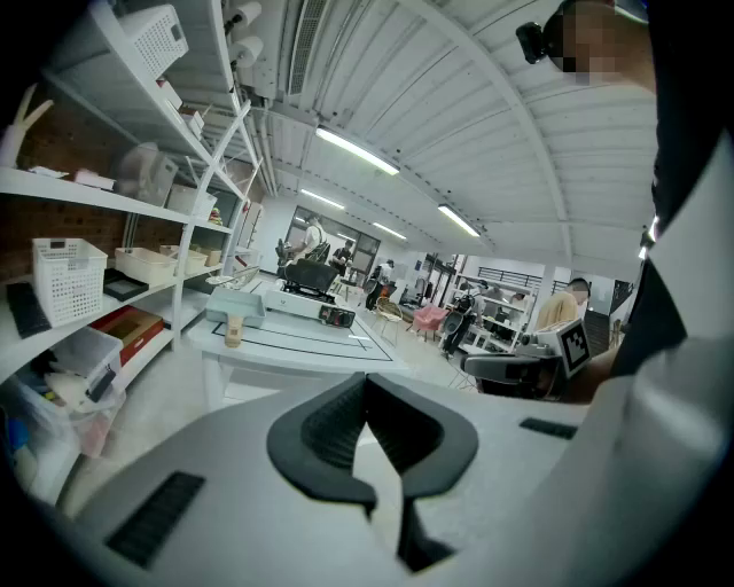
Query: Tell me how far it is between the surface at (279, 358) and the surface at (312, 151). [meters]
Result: approximately 3.92 m
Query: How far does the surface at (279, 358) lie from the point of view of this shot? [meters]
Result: approximately 0.36 m
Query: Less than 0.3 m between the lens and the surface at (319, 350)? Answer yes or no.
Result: no
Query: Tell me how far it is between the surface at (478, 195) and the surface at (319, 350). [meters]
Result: approximately 3.39 m
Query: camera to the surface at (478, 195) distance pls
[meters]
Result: approximately 2.45 m
